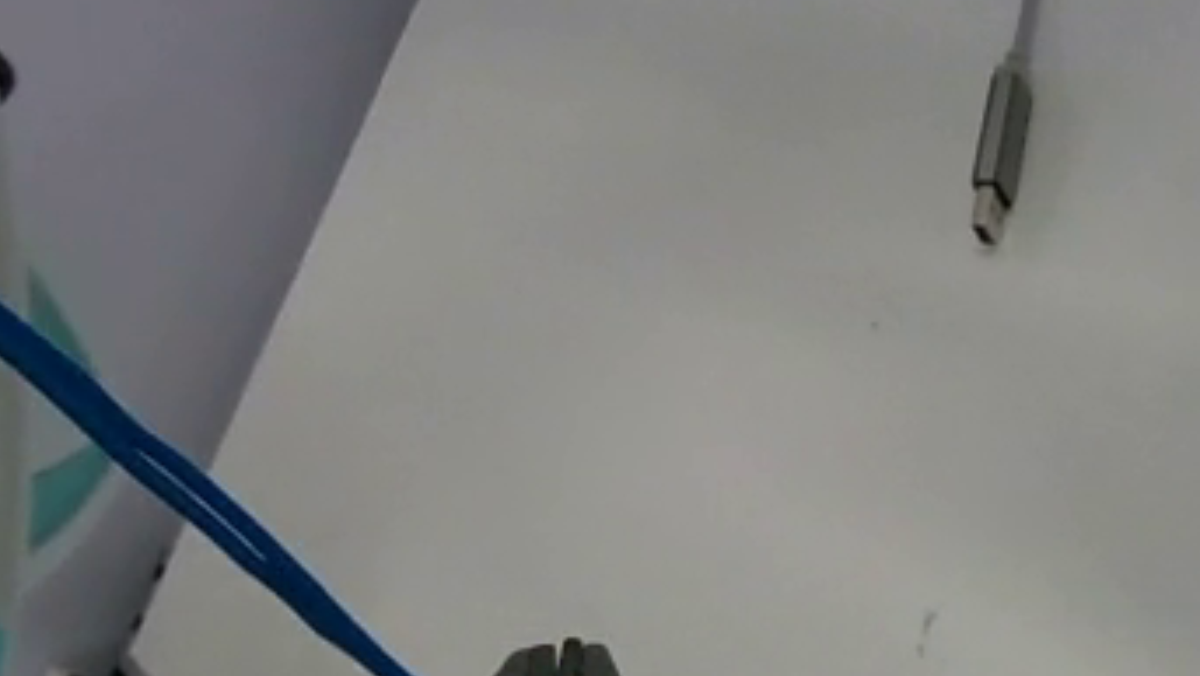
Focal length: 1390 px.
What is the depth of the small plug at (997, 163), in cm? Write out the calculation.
True size: about 5.0 cm
Opposite edges: (983, 242), (1017, 63)
Size in pixels = sqrt((1017 - 983)^2 + (242 - 63)^2) = 182 px
Distance = focal length * true size / size in pixels = 1390 * 5.0 / 182 = 38.2 cm
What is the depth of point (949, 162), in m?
0.40
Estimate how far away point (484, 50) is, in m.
0.61
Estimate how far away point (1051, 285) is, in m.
0.36
